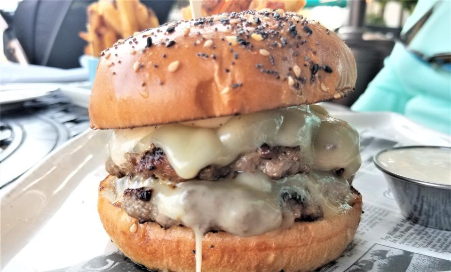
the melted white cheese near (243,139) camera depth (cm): 24
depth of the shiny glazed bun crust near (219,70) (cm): 24
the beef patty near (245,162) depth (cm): 25
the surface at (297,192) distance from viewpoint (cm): 25
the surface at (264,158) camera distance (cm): 25
